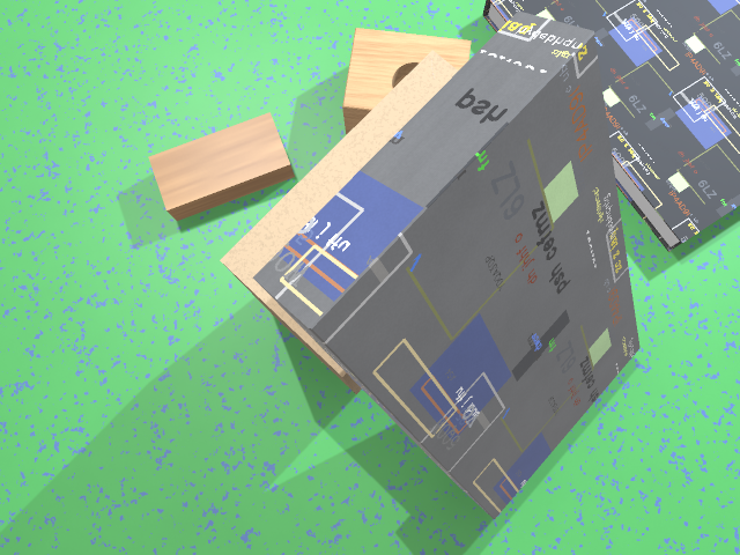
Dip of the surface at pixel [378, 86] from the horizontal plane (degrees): 0
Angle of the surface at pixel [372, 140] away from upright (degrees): 90
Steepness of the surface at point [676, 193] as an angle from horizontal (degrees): 0
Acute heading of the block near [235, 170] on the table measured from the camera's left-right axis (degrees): 22
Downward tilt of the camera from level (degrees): 77
